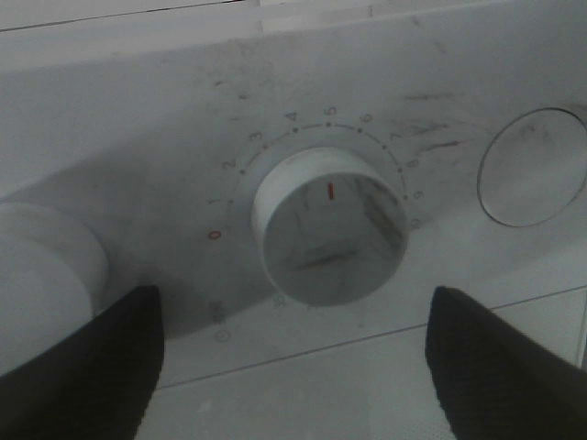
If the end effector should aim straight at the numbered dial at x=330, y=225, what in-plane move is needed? Go 8mm right and 29mm up.
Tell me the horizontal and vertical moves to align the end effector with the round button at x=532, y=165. Adjust 68mm right and 35mm up.
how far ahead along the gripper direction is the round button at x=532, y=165 Something like 23mm.
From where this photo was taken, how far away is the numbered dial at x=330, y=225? That's 106mm.
